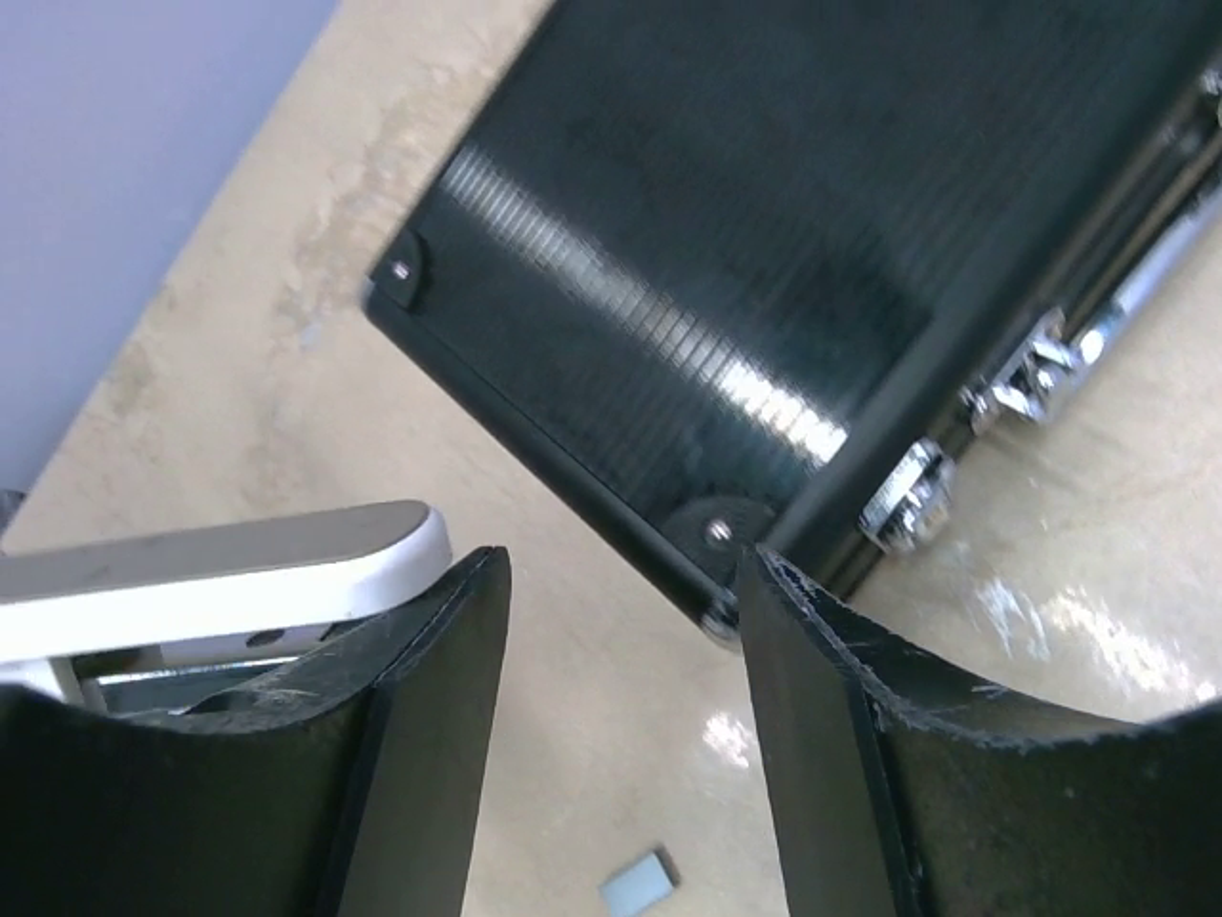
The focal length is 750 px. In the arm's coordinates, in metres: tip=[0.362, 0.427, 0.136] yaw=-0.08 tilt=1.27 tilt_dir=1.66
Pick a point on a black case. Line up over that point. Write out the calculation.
Black case: at (722, 249)
Going straight down, the gripper lands at: (710, 598)
Gap right in the image ~ 0.010 m
Gap up in the image ~ 0.097 m
Image right, in the arm's axes = (cos(yaw), sin(yaw)) = (cos(-0.08), sin(-0.08)) = (0.997, -0.080)
Image up, in the arm's axes = (-sin(yaw), cos(yaw)) = (0.080, 0.997)
Move = gap right * image right + gap up * image up = 0.010 * (0.997, -0.080) + 0.097 * (0.080, 0.997) = (0.018, 0.096) m
Target = tip + move = (0.362, 0.427) + (0.018, 0.096) = (0.380, 0.523) m
Length of the move = sqrt(0.018**2 + 0.096**2) = 0.098 m
Lined up already (within 0.02 m)? 0.098 >= 0.02, so no
